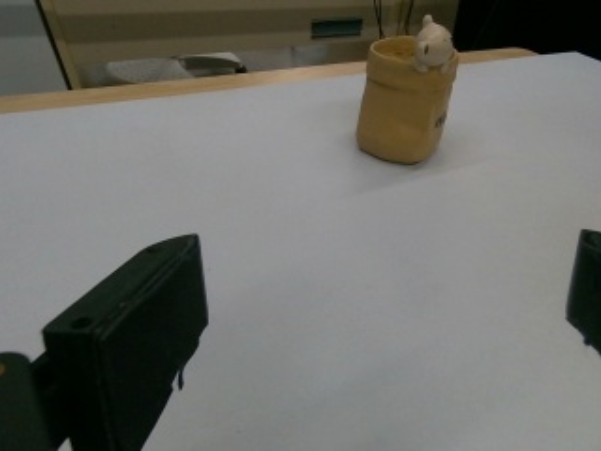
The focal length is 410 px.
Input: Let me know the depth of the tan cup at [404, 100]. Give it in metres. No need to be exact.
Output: About 0.30 m from the camera.
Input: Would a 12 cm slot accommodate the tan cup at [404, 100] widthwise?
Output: yes
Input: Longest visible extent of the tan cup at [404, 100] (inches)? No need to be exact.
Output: Somewhere around 4 in.
